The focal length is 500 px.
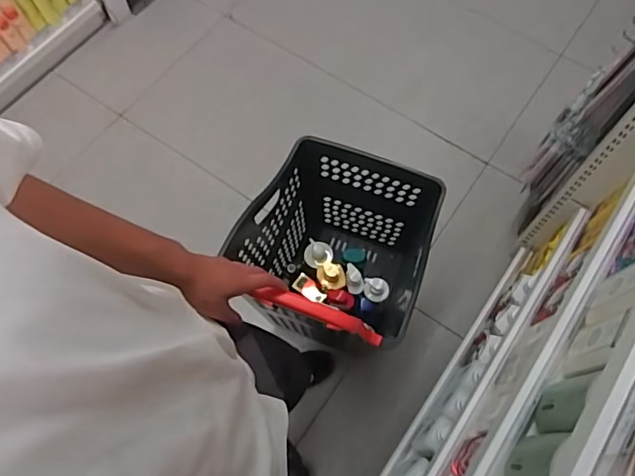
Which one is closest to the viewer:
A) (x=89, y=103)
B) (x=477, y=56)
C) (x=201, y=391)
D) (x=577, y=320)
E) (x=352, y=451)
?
(x=201, y=391)

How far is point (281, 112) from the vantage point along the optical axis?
2.063 m

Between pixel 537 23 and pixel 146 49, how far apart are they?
159.1cm

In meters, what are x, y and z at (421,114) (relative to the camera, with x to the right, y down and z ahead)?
(0.444, -0.526, 2.140)

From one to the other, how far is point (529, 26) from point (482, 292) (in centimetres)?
114.6

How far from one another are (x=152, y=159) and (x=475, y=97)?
129.5cm

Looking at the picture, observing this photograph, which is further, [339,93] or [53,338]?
[339,93]

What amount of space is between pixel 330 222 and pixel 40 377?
1.298 m

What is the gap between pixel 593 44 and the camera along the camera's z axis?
6.062ft

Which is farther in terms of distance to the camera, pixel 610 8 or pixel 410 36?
pixel 410 36

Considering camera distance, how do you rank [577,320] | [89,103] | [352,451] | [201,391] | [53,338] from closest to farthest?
1. [53,338]
2. [201,391]
3. [577,320]
4. [352,451]
5. [89,103]

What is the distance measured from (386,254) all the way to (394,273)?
6.5cm

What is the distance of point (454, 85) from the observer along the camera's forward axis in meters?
2.119

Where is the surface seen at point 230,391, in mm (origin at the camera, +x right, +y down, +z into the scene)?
(-73, 130, 425)

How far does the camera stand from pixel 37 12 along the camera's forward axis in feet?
5.897

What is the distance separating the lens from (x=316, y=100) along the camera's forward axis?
2.026 metres

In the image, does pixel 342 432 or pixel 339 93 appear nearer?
pixel 342 432

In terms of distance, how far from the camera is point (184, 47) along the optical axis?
6.952 ft

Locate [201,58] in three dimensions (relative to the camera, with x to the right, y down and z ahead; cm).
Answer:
(-47.9, -74.5, 211.7)

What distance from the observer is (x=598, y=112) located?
1135mm

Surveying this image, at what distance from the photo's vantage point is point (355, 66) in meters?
2.236

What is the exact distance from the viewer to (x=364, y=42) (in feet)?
7.329

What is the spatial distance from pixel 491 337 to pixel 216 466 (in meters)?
0.967
